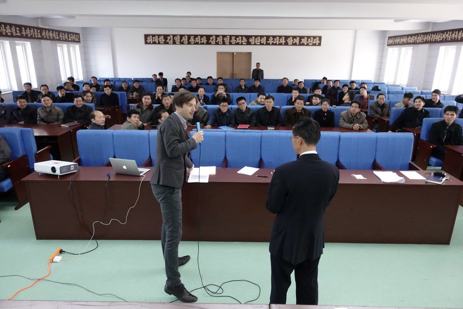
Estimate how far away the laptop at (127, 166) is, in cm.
286.9
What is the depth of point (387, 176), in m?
2.895
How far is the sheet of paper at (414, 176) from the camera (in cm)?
300.4
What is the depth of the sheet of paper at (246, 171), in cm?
306.8
